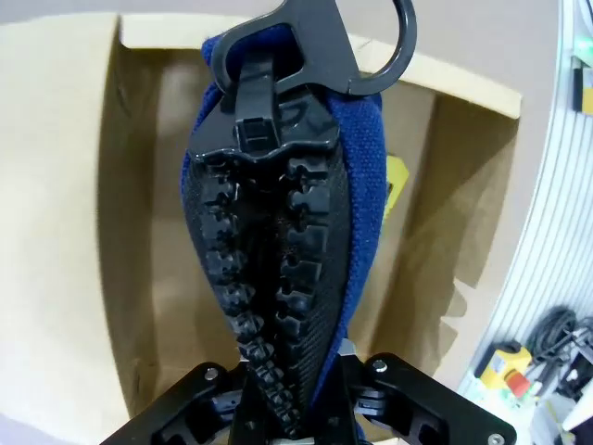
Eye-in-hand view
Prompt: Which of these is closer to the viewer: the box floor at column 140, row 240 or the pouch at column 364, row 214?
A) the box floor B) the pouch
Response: B) the pouch

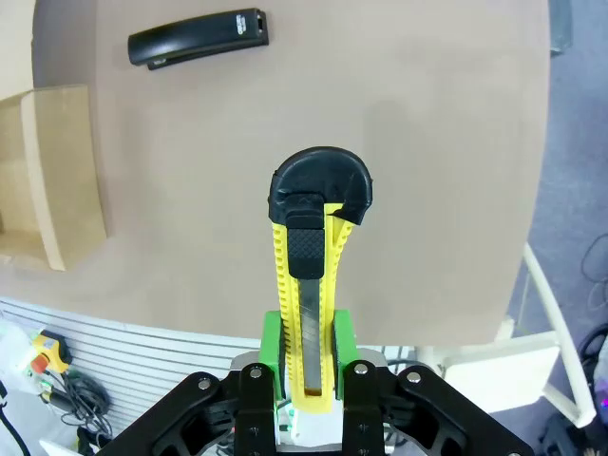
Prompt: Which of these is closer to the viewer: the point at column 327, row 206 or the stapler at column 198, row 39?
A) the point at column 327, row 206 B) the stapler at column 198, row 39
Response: A) the point at column 327, row 206

